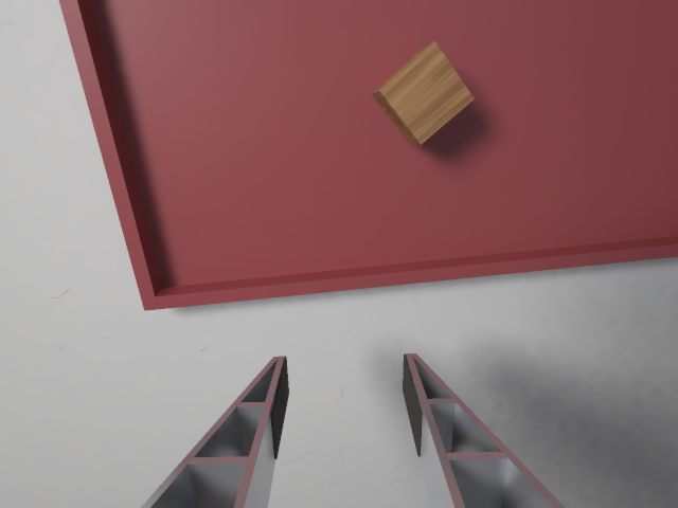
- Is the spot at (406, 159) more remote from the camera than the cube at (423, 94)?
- Yes.
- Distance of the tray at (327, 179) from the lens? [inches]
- Approximately 6.4 inches.
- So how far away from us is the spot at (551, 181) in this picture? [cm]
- Roughly 16.7 centimetres.
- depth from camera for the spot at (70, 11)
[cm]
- About 13.1 centimetres from the camera.
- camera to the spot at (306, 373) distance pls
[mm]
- Maybe 195 millimetres.
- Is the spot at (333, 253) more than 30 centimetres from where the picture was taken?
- No.
